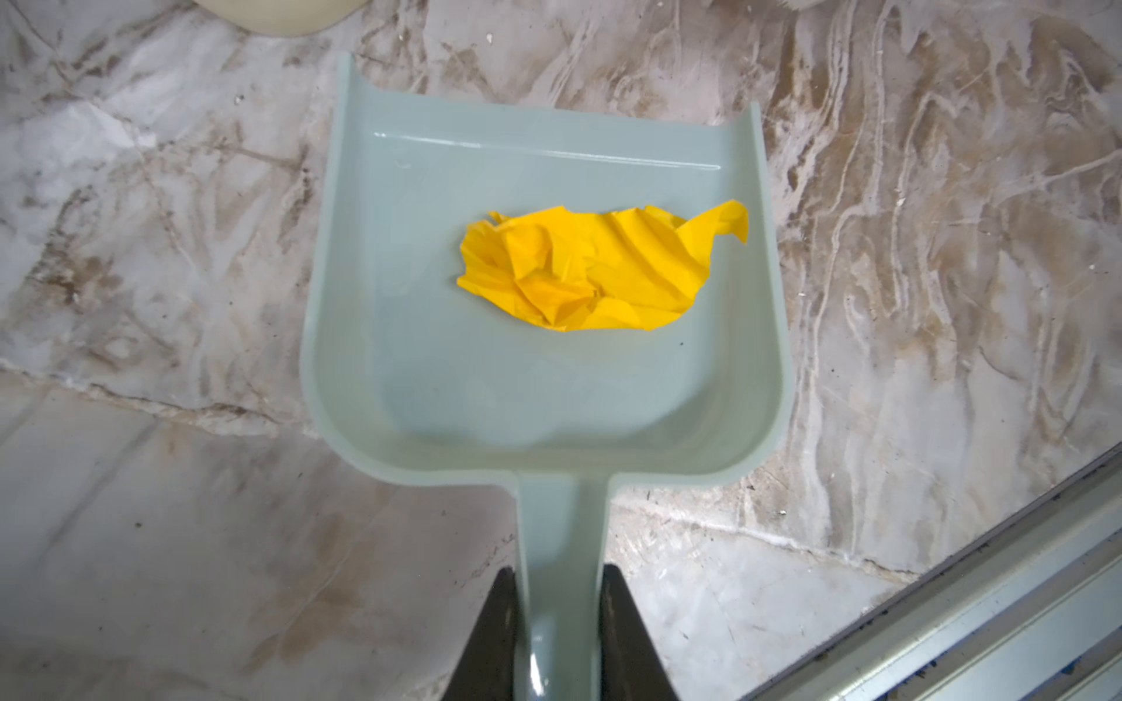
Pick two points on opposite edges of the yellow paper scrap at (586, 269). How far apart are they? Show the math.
Physical size: about 7.4 cm
Edge pixels: (465, 273), (709, 265)
Size in the image = sqrt((709 - 465)^2 + (273 - 265)^2) = 244 px
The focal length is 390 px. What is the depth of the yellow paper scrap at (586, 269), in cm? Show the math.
Depth = focal length * physical size / size in the image = 390 * 7.4 / 244 = 11.8 cm
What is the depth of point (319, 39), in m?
0.161
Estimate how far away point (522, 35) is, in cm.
16.7
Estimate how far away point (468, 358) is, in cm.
11.8
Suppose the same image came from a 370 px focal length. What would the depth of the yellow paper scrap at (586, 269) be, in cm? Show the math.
Depth = focal length * physical size / size in the image = 370 * 7.4 / 244 = 11.2 cm
